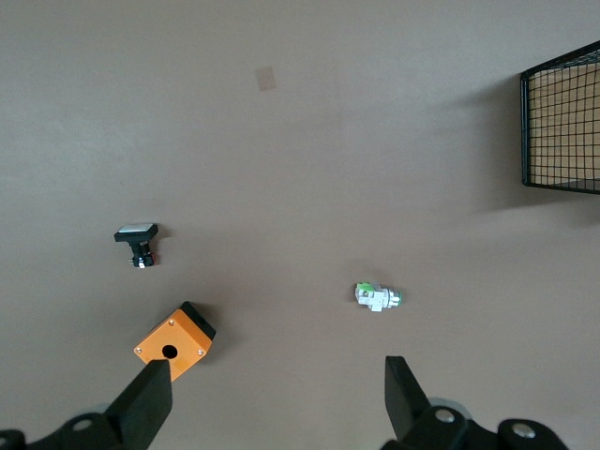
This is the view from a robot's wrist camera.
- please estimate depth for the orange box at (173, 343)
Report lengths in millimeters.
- Around 498 millimeters
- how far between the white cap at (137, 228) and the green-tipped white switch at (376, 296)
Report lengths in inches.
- Around 13.8 inches
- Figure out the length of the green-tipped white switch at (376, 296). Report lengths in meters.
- Around 0.069 meters
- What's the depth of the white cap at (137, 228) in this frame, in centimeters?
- Around 50.9 centimeters
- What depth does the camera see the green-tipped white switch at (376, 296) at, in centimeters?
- Around 51.7 centimeters
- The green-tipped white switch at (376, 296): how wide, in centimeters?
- Around 3.8 centimeters
